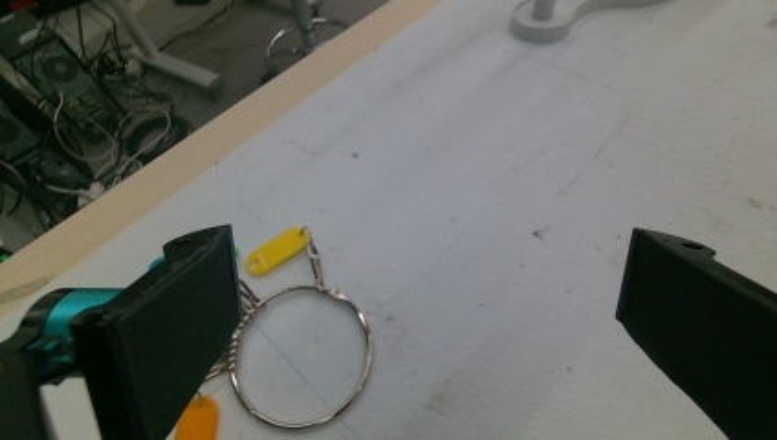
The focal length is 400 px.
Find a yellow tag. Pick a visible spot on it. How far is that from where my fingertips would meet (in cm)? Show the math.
Where the fingertips would meet: at (422, 246), depth ≈ 11.4 cm
Yellow tag: at (281, 248), depth ≈ 28.7 cm
Forward = object depth − fingertip depth = 28.7 − 11.4 = 17.3 cm
Right of the fingertips ≈ -8.7 cm
Down from the fingertips ≈ 1.3 cm
Distance = √(forward² + right² + down²) = √(17.3² + (-8.7)² + 1.3²) = 19.4 cm
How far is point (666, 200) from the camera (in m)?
0.276
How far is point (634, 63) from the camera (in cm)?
35.9
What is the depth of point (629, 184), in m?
0.286
